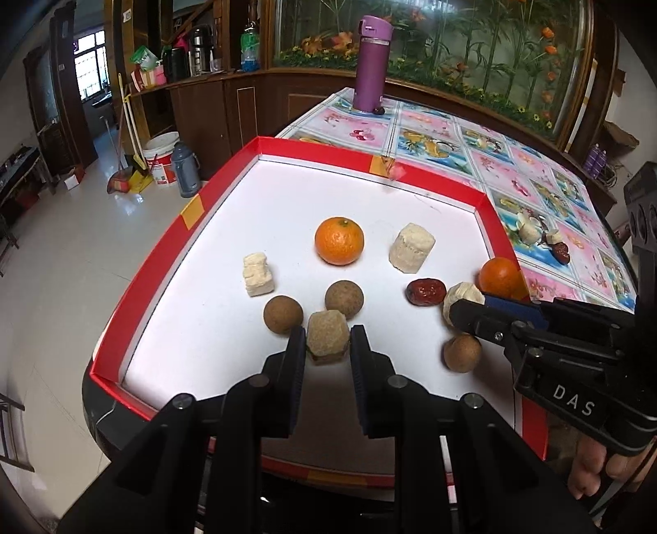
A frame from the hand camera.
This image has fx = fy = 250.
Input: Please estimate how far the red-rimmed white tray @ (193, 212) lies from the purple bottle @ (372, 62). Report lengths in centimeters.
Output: 45.6 cm
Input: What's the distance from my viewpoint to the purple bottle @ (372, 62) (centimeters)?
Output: 36.3 cm
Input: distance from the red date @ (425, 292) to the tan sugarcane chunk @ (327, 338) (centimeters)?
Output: 7.3 cm
